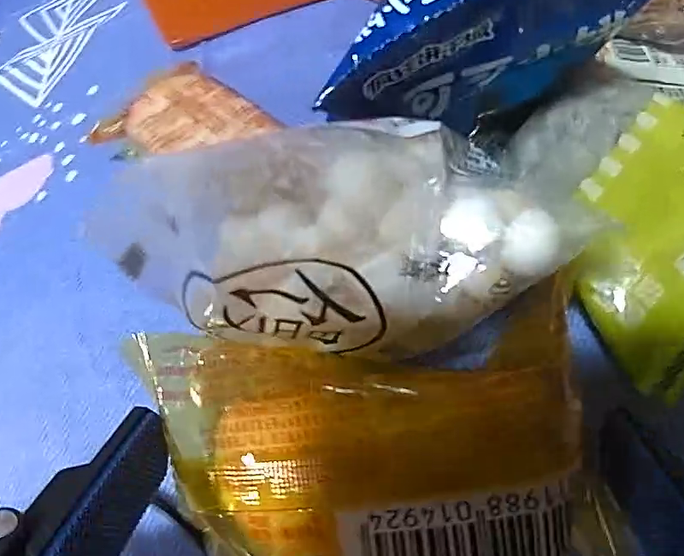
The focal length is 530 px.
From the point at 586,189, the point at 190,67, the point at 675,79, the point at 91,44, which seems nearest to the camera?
the point at 586,189

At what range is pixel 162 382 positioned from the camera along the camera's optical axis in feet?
0.355

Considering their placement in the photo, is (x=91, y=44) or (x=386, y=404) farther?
(x=91, y=44)

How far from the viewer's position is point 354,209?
3.79 inches

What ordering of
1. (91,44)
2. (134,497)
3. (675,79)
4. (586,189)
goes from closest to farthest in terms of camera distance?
1. (134,497)
2. (586,189)
3. (675,79)
4. (91,44)

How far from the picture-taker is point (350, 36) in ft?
0.679

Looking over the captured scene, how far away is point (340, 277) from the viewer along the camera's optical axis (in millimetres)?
96

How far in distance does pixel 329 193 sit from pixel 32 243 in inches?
6.11

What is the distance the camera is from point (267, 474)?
98 millimetres

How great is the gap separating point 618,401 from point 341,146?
0.313ft

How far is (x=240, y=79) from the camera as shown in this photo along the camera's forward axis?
207 mm

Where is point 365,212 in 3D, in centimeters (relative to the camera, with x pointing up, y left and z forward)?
(1.2, -0.4, 9.6)

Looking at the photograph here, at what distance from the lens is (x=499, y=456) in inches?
3.76

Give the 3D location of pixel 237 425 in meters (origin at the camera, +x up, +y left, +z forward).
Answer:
(-0.030, 0.021, 0.102)

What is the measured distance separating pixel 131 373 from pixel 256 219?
86mm

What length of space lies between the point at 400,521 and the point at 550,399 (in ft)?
0.125

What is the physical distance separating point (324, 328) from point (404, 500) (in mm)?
37

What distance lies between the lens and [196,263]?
0.332 ft

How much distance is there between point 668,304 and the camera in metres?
0.110

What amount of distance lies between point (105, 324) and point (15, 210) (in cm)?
8.8

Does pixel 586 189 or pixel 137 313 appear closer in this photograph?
pixel 586 189

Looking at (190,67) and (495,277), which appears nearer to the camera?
(495,277)

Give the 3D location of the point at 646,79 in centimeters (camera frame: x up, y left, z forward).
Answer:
(6.8, -10.3, 14.8)
